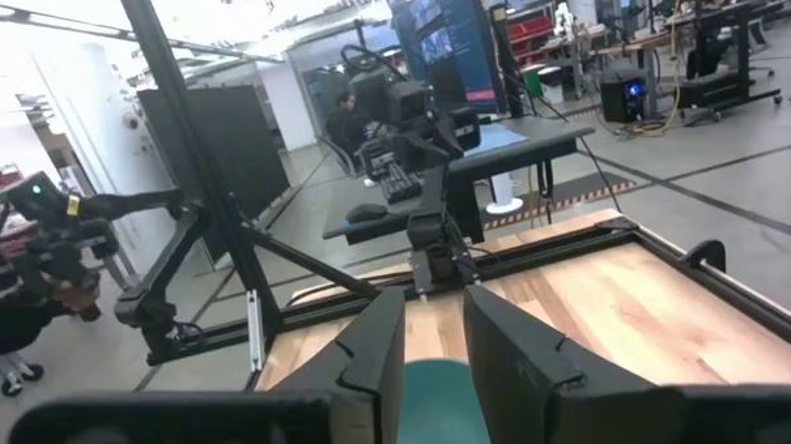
[INFO] pre-approach end effector alignment for the teal-green bowl at (441,434) (cm; use signs: + is right and up): [3, -24]
[INFO] the teal-green bowl at (441,434) offset from the jaw tips along pointing direction (cm): 19
